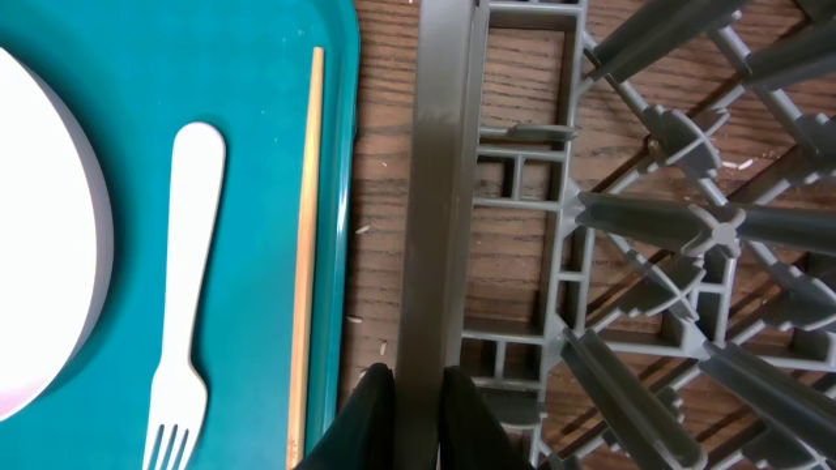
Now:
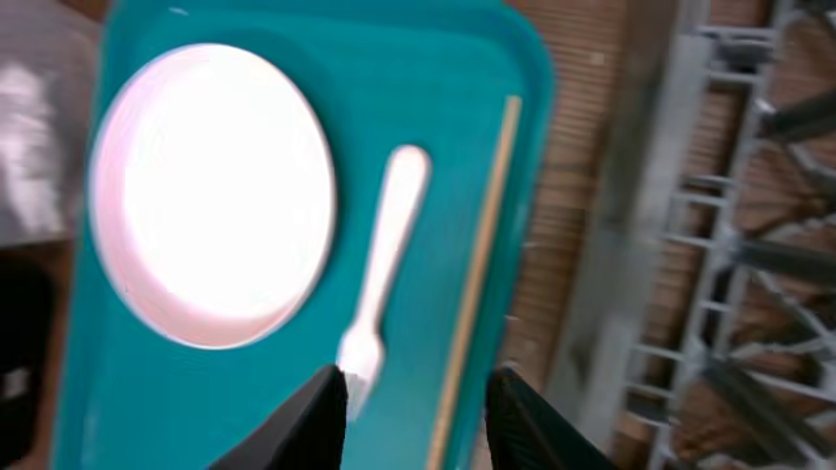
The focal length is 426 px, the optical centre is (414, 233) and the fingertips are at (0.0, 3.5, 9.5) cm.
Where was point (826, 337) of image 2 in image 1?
[681, 296]
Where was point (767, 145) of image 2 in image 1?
[599, 84]
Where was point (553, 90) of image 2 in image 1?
[359, 35]
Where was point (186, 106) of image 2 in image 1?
out of view
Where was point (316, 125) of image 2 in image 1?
[59, 108]
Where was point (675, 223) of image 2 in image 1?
[516, 186]
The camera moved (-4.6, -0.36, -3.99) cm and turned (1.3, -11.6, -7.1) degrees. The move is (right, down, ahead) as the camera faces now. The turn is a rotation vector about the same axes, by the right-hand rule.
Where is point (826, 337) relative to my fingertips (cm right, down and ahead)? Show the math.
Same point in image 1: (681, 296)
Lens distortion: small, but the parallax is too slight for a reliable depth
Estimated depth ≈ 17.6 cm
Right of the camera ≈ 17.2 cm
Down from the camera ≈ 4.4 cm
Offset = (right, down, depth) − fingertips = (17.2, 4.4, 17.6) − (0.0, 3.5, 9.5) = (17.2, 0.9, 8.1) cm
Between the fingers? no
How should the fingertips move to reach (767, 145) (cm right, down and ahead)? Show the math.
Same point in image 1: (599, 84)
Lens distortion: small
Without the rotation = (599, 84) rotated by (-1.3, 11.6, 7.1) degrees = (730, 109)
Parallax in x = 730 − 767 = -37 px
Pixels from centre = 730 − 414 = 316 px
Depth = (focal length × move right − pixels from centre × move ahead) ÷ parallax = (426 × (-4.6) − 316 × (-3.99)) ÷ (-37) = (-1959.6 − (-1260.84)) ÷ (-37) = -698.76 ÷ (-37) = 18.9 cm
Right of the camera ≈ 15.9 cm
Down from the camera ≈ -4.0 cm
Offset = (right, down, depth) − fingertips = (15.9, -4.0, 18.9) − (0.0, 3.5, 9.5) = (15.9, -7.5, 9.4) cm
Between the fingers? no
